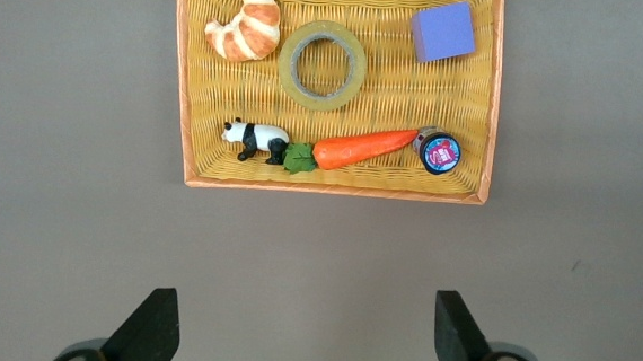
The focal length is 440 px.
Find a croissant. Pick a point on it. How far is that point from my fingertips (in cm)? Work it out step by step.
Where the fingertips would meet: pixel (306, 316), depth: about 16.4 cm
Croissant: pixel (244, 25), depth: about 54.7 cm
Ahead = object depth - fingertip depth = 54.7 - 16.4 = 38.3 cm
Right of the fingertips: about -10.2 cm
Down from the fingertips: about -22.0 cm
Distance = sqrt(ahead^2 + right^2 + down^2) = sqrt(38.3^2 + (-10.2)^2 + (-22.0)^2) = 45.3 cm
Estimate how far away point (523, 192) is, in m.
0.625
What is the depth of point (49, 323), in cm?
67.6
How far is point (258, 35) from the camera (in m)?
0.546
